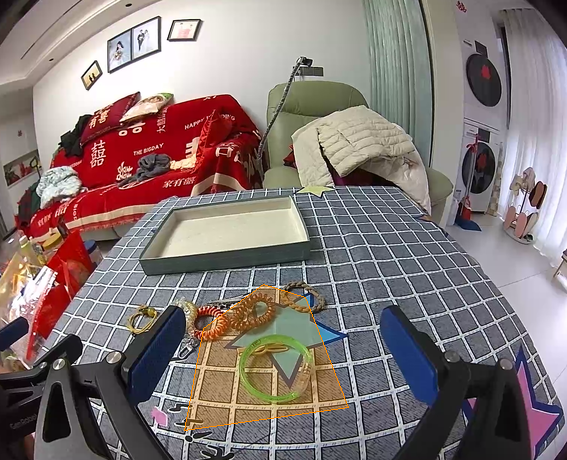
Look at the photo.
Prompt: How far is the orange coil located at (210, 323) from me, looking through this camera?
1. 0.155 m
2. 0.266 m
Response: 2

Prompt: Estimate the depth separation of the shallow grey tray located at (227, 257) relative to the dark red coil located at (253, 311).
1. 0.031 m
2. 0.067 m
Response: 2

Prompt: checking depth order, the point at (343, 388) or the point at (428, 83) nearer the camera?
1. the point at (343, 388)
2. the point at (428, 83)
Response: 1

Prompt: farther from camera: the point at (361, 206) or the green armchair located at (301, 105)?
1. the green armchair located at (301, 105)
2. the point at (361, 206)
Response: 1

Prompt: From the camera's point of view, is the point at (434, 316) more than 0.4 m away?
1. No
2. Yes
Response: 1

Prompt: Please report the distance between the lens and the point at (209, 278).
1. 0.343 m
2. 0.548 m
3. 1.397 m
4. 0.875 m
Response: 1

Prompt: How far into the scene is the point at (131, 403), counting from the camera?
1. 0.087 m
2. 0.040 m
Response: 2

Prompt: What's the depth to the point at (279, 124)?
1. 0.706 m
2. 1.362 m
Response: 2

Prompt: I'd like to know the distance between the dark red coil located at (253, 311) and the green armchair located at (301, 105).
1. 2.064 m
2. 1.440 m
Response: 2

